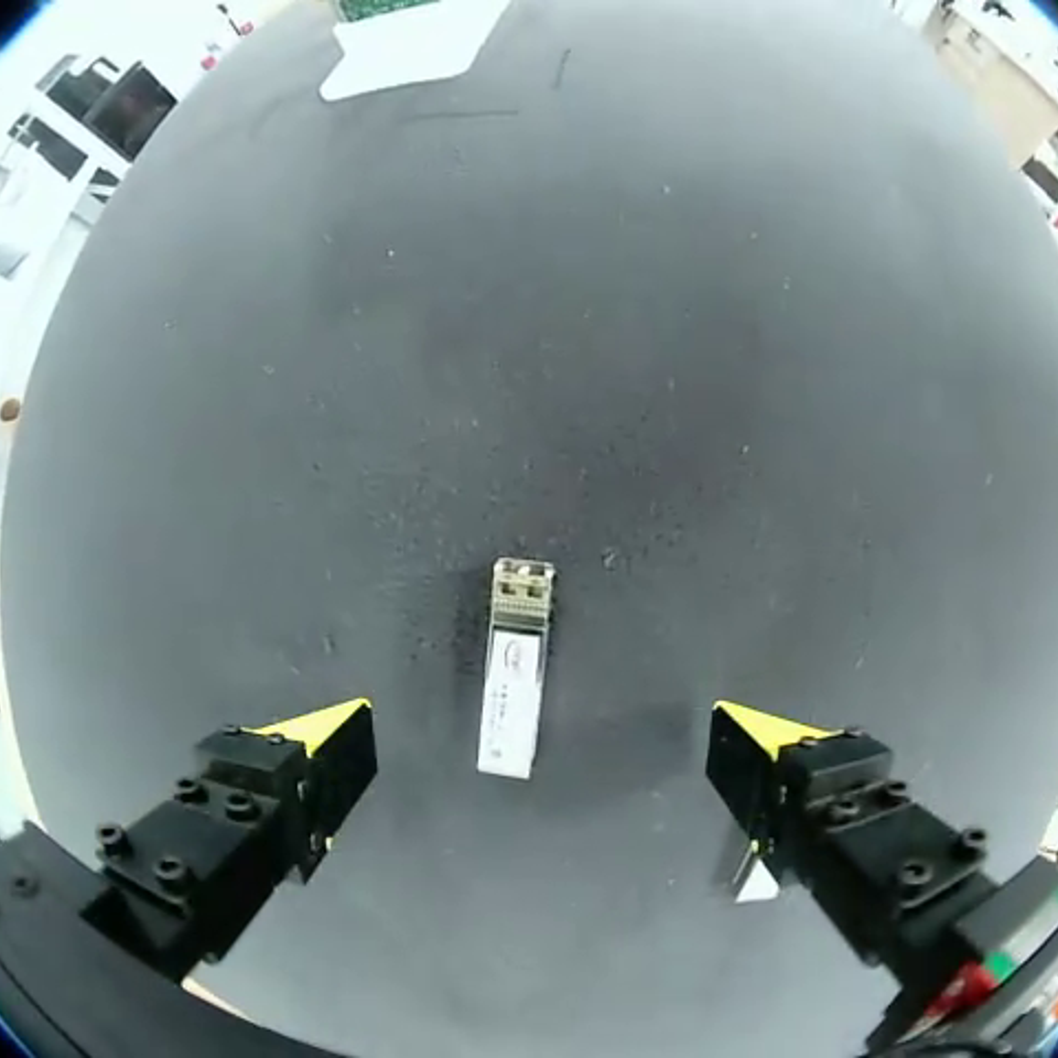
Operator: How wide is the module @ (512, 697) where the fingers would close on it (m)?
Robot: Approximately 0.014 meters.
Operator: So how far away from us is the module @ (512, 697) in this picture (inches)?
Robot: It's 4.2 inches away.
